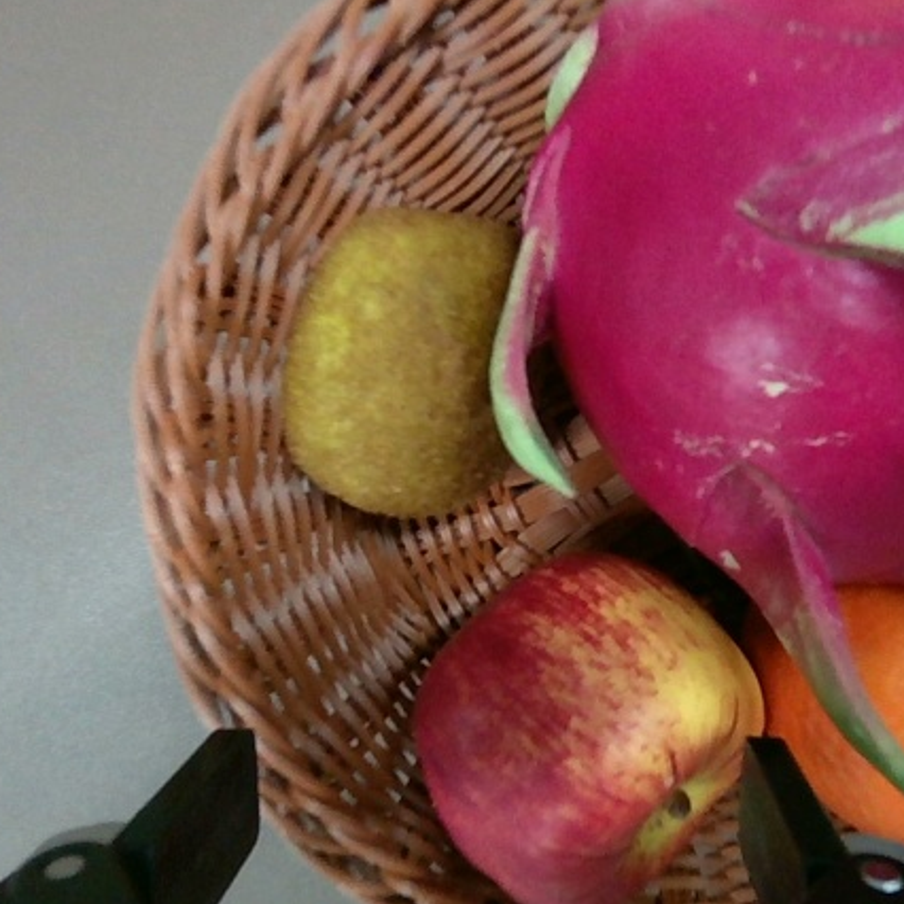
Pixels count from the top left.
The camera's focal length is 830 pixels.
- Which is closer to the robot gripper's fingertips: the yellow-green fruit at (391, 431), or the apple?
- the apple
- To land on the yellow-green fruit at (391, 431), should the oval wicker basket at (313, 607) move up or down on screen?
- up
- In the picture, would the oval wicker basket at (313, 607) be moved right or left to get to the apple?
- right
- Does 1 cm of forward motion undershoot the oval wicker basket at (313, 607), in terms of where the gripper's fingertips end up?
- yes
